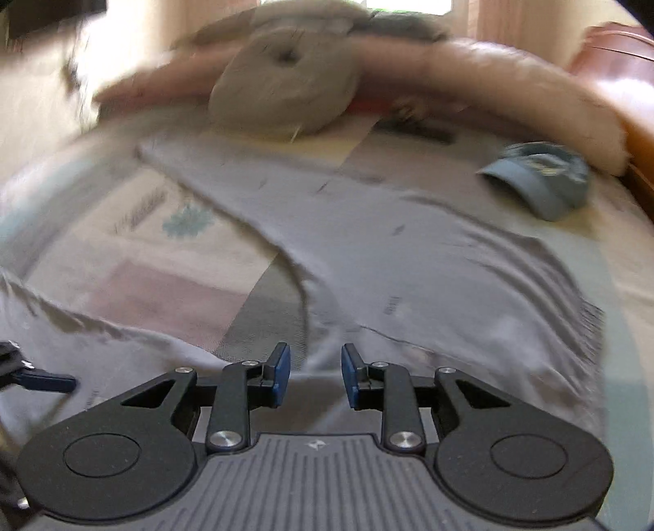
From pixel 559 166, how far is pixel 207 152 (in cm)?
59.9

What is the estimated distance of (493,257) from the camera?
0.28m

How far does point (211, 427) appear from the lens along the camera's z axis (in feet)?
0.20

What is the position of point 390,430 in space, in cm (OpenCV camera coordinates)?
(1.6, 3.3, 6.1)

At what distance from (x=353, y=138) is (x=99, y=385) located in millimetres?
513

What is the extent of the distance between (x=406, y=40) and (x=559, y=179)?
470 millimetres

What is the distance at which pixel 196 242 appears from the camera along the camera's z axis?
0.31 meters

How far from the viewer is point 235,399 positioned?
7.4 cm

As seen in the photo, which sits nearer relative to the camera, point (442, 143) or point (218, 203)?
point (218, 203)

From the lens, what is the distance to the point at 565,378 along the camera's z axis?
0.550ft

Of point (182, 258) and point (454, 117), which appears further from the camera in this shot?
point (454, 117)

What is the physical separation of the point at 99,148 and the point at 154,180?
1.349ft

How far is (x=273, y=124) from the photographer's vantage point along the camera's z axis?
498mm

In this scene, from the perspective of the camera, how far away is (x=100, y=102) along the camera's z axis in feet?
2.93

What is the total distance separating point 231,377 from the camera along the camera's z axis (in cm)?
8.7

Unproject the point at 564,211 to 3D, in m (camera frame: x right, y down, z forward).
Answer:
(0.376, -0.106, 0.343)

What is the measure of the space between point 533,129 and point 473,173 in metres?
0.33

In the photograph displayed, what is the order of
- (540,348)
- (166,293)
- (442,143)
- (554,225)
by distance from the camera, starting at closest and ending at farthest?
(540,348), (166,293), (554,225), (442,143)

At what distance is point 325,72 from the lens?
1.570 feet

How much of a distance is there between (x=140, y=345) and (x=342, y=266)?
188 millimetres

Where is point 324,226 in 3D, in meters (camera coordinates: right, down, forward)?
(0.007, -0.056, 0.315)

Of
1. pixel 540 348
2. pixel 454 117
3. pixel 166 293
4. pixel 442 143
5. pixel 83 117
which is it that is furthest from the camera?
pixel 83 117

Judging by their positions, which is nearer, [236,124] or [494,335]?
[494,335]
